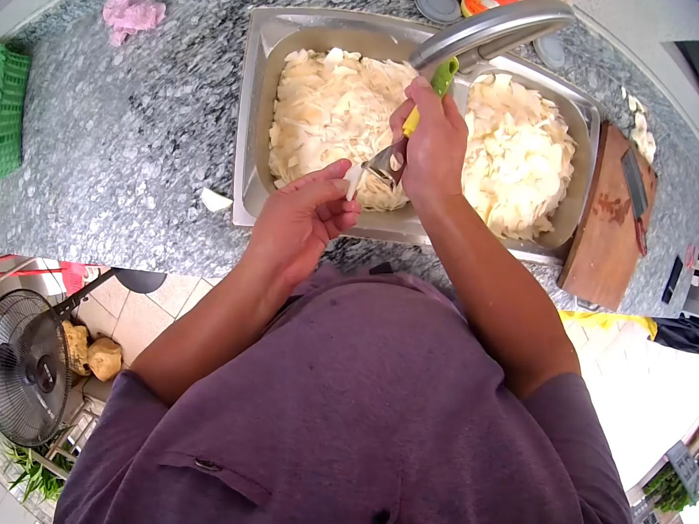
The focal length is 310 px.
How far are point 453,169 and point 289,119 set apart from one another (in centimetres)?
39.3

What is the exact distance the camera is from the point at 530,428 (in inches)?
7.23

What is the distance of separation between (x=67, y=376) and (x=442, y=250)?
3.586 ft

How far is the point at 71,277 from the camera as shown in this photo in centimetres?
112.2

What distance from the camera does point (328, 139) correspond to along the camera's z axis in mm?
525

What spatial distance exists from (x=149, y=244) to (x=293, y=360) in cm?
43.1

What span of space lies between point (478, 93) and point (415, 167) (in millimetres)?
376

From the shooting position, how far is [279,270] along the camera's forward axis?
0.29 metres

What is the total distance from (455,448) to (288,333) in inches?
7.02

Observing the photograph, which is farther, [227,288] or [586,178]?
[586,178]

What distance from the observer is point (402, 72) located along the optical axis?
545 millimetres

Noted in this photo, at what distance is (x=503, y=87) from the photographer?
490 millimetres

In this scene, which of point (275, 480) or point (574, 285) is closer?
point (275, 480)

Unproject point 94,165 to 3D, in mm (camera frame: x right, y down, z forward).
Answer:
(-500, -205, 427)

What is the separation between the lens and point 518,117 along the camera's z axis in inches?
18.92

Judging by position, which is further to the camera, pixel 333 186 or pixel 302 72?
pixel 302 72

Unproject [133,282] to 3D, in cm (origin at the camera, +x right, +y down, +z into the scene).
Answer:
(-110.4, 8.9, 127.7)

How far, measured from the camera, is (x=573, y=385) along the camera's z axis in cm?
21.8

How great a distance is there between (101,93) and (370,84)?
0.55 meters

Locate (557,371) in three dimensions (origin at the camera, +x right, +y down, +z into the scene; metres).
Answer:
(0.219, 0.108, 0.248)

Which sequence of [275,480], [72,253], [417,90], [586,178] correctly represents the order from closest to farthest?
[275,480], [417,90], [72,253], [586,178]

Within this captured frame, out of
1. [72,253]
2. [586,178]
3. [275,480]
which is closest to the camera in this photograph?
[275,480]

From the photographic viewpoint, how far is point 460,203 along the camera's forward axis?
287mm
